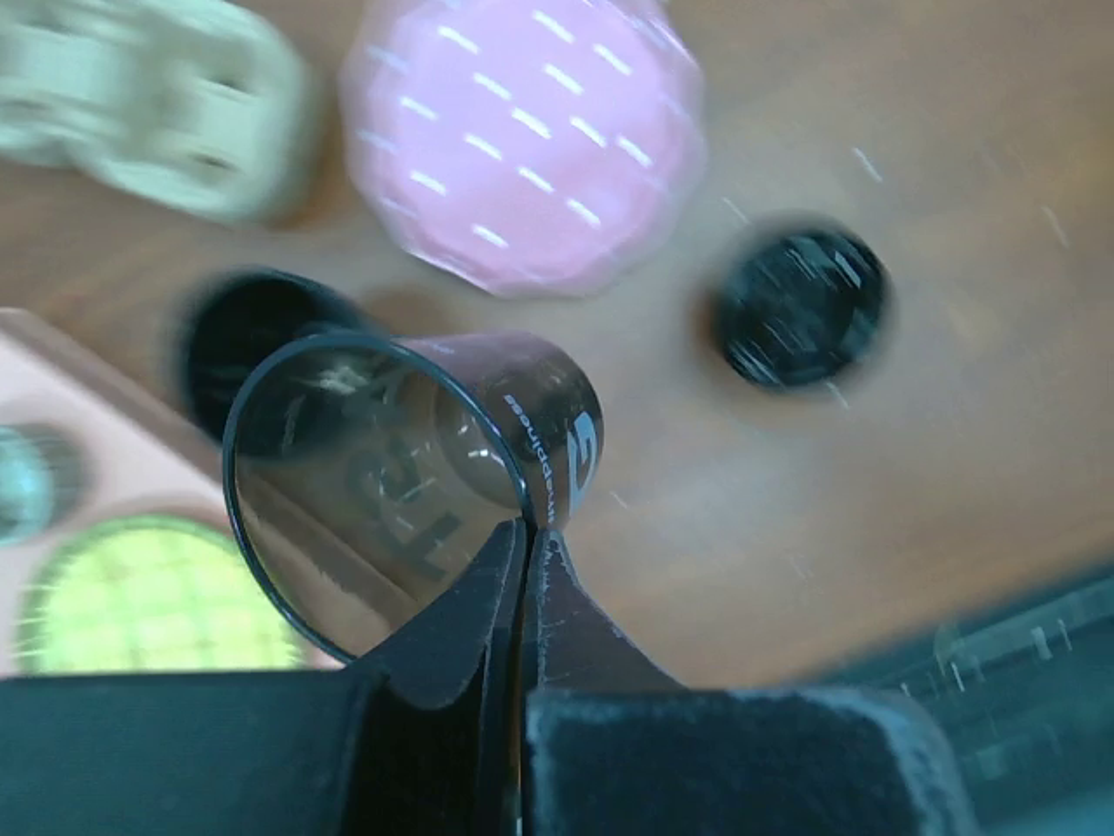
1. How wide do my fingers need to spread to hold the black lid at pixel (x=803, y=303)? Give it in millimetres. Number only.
88
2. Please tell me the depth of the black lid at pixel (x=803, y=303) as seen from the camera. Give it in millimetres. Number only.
362
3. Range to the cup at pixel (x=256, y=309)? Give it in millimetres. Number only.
321
